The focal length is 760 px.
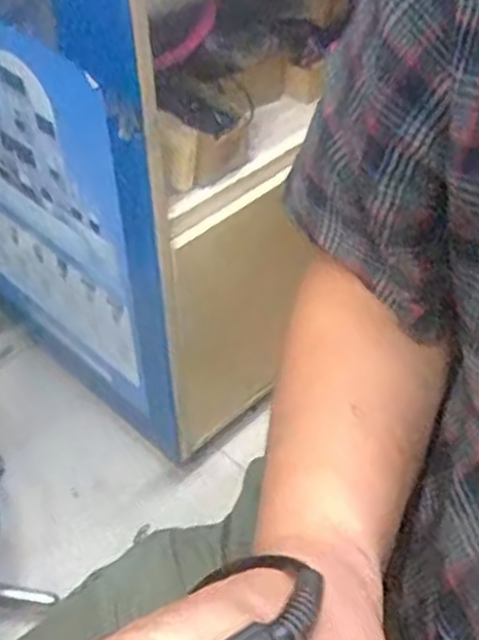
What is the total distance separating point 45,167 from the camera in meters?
1.029

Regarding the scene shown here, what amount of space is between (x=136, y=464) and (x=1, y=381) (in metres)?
0.416

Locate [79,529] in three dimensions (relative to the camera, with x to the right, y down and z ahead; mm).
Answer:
(-254, 332, 1219)

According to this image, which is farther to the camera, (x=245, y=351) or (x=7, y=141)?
(x=245, y=351)

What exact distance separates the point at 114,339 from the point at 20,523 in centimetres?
33.2

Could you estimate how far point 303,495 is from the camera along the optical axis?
308 millimetres

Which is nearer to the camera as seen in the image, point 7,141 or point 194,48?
point 194,48

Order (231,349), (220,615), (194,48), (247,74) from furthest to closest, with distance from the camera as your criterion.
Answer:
(231,349) > (247,74) > (194,48) > (220,615)

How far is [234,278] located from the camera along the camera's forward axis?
1.120m

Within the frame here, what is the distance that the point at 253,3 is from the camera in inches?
40.52

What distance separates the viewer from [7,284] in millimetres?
1480

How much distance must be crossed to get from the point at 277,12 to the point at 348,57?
0.793 metres

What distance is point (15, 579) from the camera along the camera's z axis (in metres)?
1.156

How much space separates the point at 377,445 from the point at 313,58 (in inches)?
34.56

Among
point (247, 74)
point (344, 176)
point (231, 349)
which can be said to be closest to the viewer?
point (344, 176)

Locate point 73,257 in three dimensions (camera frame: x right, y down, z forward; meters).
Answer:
(-0.240, -0.090, 1.103)

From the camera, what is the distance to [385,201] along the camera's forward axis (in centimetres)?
32.9

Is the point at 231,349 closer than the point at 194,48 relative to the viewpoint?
No

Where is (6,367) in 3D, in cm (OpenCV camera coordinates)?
(-47.6, 9.6, 156.8)

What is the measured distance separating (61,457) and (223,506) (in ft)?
0.986

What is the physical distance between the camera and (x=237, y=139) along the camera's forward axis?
3.292ft

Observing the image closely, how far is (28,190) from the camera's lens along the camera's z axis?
111.5 centimetres

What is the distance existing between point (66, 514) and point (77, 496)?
2.00 inches
